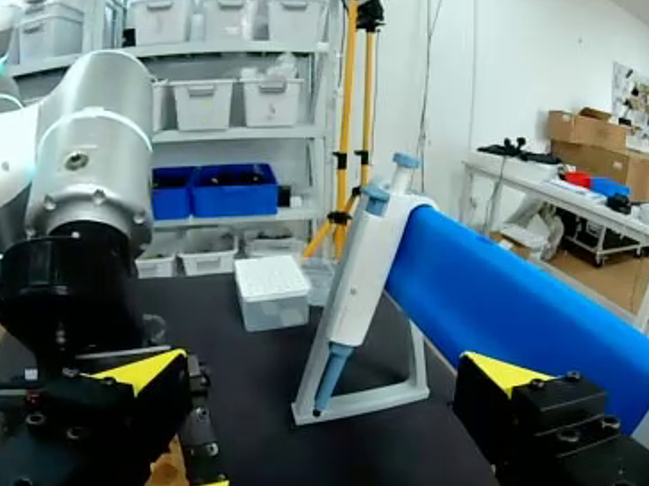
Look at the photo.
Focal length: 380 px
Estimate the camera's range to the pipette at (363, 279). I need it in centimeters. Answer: That's 26.1 cm.
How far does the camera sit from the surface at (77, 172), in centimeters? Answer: It's about 19.5 cm away.
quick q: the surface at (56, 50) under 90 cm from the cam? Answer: No
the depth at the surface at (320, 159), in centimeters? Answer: That's 228.8 cm.
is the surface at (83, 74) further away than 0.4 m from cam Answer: No
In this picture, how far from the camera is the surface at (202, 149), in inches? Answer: Close to 85.6 in.
